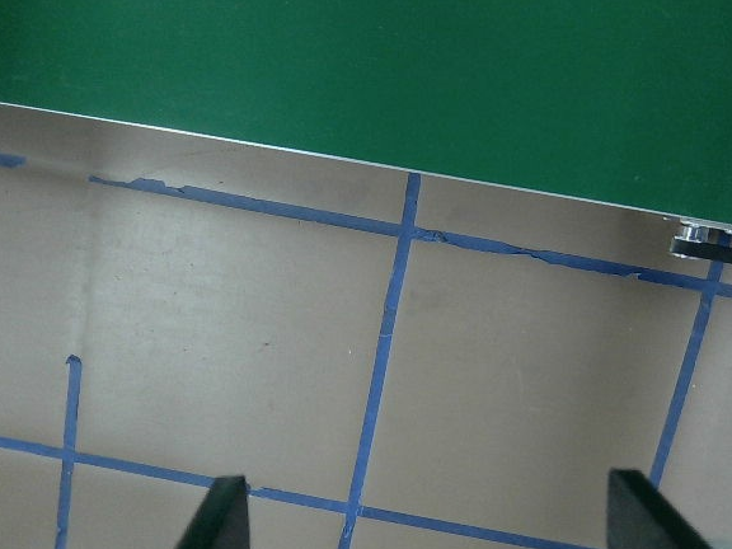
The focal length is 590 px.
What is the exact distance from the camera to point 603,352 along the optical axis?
0.464m

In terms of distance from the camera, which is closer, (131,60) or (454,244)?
(131,60)

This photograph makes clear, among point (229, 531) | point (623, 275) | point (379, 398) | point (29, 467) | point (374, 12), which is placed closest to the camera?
point (229, 531)

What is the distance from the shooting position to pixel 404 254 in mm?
460

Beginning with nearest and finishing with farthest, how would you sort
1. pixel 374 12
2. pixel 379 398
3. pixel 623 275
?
pixel 374 12 → pixel 623 275 → pixel 379 398

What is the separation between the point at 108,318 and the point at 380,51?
0.304 metres

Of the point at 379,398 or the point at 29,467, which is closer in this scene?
the point at 379,398

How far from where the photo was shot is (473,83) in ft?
1.200

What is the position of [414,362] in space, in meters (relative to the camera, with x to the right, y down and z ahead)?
(0.039, 0.071, 0.475)

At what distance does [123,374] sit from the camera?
494mm

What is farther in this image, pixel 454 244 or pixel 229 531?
pixel 454 244

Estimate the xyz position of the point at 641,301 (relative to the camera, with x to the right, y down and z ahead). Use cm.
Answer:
(21.4, 2.1, 45.4)

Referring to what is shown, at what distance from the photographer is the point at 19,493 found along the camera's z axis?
1.711 feet

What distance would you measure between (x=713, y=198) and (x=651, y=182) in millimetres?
41

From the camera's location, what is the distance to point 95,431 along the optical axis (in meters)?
0.505

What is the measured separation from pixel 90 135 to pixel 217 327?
0.582 ft

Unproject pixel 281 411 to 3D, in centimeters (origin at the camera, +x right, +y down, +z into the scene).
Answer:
(-7.0, 11.3, 49.1)

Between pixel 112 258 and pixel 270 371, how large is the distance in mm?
155

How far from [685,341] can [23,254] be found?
20.91 inches

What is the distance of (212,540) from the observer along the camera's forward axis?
11.7cm

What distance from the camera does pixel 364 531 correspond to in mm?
506

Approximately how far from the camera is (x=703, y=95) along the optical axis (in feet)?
1.174

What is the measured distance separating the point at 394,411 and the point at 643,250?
0.762 ft
